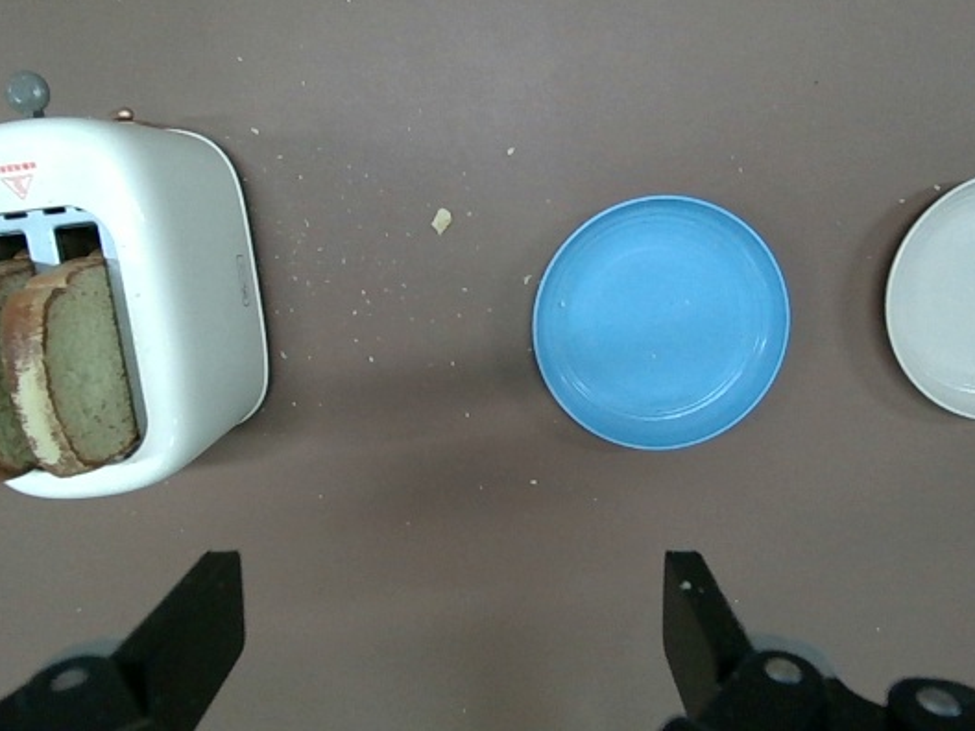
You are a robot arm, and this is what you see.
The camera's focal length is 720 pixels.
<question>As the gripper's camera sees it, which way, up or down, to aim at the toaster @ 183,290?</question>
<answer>Up.</answer>
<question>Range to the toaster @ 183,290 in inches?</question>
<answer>About 16.8 inches.</answer>
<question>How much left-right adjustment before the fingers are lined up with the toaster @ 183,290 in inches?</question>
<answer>7.1 inches to the left.</answer>
